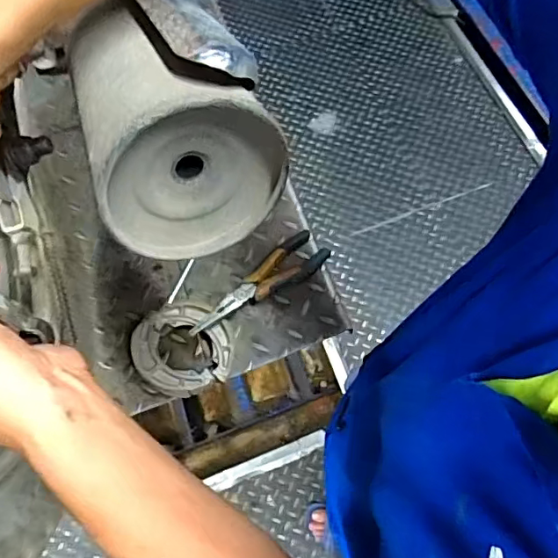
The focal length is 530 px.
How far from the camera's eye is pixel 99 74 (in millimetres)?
287

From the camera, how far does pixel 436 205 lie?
181.5cm

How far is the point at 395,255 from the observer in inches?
69.64

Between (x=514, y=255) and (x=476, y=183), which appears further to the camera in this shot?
(x=476, y=183)

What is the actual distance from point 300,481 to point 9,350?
4.536 feet

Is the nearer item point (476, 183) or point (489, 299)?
point (489, 299)

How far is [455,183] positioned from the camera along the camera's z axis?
72.17 inches

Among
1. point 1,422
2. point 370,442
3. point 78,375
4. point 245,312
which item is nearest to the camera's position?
point 1,422

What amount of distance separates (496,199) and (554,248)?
165.2cm

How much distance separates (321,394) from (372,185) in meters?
0.75

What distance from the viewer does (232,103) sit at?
254 mm

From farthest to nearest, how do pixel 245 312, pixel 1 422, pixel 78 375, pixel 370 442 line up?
pixel 245 312
pixel 370 442
pixel 78 375
pixel 1 422

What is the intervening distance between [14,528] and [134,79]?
30.4cm

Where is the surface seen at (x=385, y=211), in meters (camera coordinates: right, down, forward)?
(0.375, -0.239, 1.823)

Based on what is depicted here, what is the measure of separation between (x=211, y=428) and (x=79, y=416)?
147.8 centimetres

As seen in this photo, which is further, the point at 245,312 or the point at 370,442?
the point at 245,312

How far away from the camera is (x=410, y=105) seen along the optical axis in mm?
1897

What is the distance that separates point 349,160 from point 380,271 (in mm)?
442

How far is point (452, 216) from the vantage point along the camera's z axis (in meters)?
1.79

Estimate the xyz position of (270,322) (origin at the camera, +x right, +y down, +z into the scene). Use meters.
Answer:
(-0.010, 0.053, 0.667)

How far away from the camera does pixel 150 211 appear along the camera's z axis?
302mm

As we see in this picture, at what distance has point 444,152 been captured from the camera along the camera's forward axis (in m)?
1.87

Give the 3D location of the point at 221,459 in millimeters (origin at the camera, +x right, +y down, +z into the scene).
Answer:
(-179, 572, 1733)
